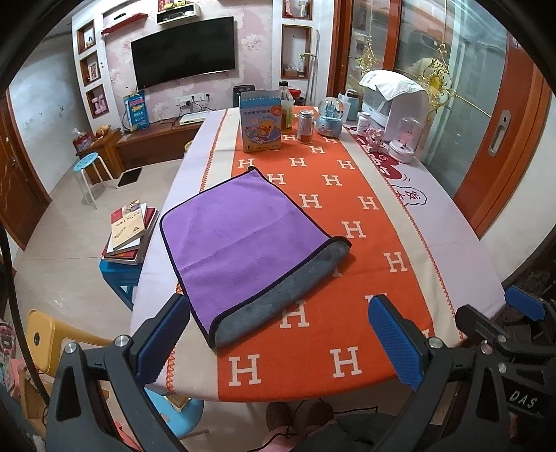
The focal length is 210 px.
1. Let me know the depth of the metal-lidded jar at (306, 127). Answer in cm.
64.1 centimeters
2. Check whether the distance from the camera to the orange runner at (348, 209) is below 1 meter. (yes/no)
yes
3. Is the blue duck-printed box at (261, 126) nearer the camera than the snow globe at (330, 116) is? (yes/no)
yes
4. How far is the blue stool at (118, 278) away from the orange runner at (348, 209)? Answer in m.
0.860 meters
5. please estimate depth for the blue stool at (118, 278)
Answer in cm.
67.6 centimeters
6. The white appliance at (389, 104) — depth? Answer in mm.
629 millimeters
